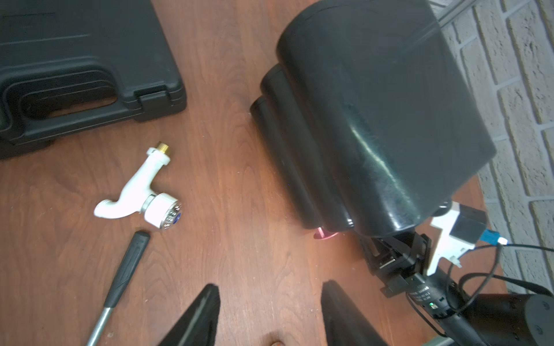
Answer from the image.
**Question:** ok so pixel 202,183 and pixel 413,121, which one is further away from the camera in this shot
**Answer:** pixel 202,183

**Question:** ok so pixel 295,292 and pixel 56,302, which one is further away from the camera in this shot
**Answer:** pixel 295,292

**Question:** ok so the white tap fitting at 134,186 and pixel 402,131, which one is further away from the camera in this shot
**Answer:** the white tap fitting at 134,186

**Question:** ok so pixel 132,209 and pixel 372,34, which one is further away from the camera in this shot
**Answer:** pixel 132,209

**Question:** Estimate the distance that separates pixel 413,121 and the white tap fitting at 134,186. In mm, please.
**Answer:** 308mm

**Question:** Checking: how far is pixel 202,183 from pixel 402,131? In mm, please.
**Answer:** 249mm

